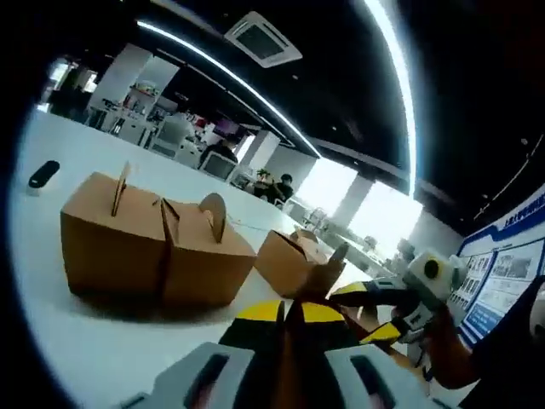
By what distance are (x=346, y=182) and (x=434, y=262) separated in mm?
4925

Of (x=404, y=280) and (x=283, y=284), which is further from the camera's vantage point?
(x=283, y=284)

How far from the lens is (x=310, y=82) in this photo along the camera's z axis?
2.251m

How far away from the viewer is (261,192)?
359.2cm

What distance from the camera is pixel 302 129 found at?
4389 millimetres

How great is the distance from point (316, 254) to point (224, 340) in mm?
260

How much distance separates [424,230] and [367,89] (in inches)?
137.63

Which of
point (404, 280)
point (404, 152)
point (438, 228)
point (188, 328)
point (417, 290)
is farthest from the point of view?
point (438, 228)

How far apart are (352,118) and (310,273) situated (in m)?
3.317

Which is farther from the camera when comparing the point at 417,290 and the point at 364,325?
the point at 417,290

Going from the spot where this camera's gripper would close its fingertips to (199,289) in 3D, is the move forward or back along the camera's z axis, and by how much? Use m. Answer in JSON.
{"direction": "forward", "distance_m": 0.030}

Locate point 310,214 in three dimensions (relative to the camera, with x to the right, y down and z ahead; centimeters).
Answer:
(65.5, -13.1, 476.5)

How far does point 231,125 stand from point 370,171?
3.636 metres

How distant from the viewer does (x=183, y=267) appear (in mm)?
130

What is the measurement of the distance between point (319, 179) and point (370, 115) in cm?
288.1

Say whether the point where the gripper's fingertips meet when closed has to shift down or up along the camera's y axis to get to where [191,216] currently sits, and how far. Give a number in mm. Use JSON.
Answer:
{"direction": "up", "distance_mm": 54}

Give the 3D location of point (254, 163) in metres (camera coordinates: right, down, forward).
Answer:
(-0.982, -1.737, 5.327)

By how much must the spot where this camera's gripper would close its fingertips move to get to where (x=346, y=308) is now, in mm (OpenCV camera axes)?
(72, 52, 58)

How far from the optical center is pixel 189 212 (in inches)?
6.61

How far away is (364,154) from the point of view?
384.6 centimetres

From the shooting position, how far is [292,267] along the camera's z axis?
11.53 inches

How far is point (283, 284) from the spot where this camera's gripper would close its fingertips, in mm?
181

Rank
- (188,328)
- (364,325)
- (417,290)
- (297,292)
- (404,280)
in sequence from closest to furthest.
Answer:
1. (188,328)
2. (364,325)
3. (417,290)
4. (404,280)
5. (297,292)

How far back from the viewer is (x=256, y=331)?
0.234ft

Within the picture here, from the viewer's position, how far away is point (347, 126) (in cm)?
309.2

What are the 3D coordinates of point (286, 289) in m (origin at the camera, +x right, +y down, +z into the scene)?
(0.001, 0.119, 0.290)

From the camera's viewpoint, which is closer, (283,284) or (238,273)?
(238,273)
